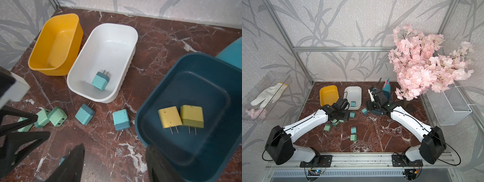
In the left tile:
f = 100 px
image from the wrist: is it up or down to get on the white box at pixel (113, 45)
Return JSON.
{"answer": "up"}
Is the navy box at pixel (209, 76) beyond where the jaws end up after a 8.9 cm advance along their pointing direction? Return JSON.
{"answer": true}
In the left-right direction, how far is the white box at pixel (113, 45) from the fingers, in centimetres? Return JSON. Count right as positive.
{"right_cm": -0.6}
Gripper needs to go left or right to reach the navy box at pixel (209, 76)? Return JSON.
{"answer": "right"}
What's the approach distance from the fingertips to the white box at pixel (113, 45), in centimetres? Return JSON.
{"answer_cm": 36.4}
